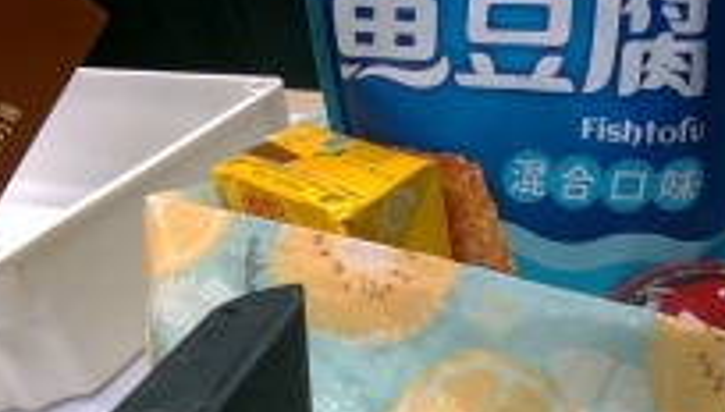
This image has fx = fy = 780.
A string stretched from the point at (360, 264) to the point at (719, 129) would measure 0.108 meters.
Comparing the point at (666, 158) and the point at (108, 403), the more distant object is the point at (108, 403).
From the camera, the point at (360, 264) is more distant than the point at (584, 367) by 0.026 meters.
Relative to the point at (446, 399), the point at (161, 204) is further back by 0.048 meters.
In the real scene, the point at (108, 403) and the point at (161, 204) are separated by 0.150 meters, point to point.
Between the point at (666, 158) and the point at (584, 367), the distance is 0.078 meters.
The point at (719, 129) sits 0.207 meters from the camera.
